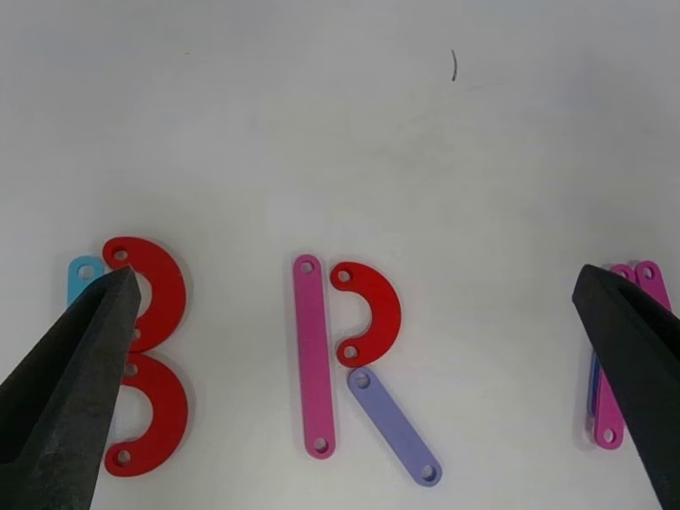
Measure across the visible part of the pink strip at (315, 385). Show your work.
Real size ≈ 13.0 cm
Edges: (307, 254), (320, 458)
Size in pixels = sqrt((320 - 307)^2 + (458 - 254)^2) = 204 px
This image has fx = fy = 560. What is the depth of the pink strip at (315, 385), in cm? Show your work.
Depth = focal length * real size / size in pixels = 560 * 13.0 / 204 = 35.7 cm
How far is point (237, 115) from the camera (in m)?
0.384
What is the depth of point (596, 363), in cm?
38.8
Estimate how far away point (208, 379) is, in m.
0.345
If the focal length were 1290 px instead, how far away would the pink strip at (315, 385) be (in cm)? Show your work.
Depth = focal length * real size / size in pixels = 1290 * 13.0 / 204 = 82.2 cm
